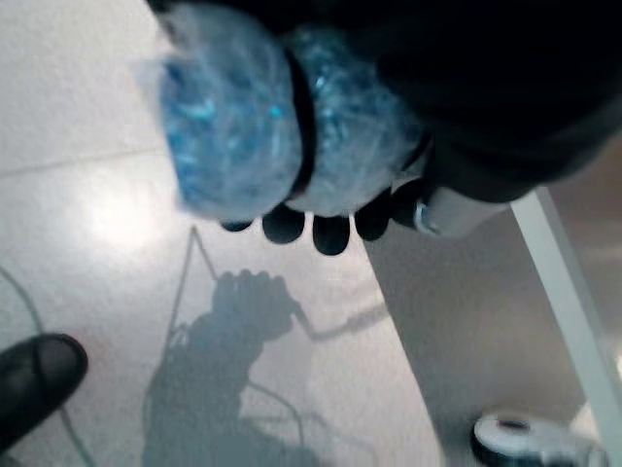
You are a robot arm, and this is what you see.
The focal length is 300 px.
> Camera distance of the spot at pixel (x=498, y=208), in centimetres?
8.7 centimetres
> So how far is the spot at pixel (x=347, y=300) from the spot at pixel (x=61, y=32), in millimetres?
506 millimetres
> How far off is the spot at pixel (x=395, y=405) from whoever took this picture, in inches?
16.4 inches
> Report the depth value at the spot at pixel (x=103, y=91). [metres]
0.383 metres
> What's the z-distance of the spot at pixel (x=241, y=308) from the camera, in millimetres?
377 millimetres
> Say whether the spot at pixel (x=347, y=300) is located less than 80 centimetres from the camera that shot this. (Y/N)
Y
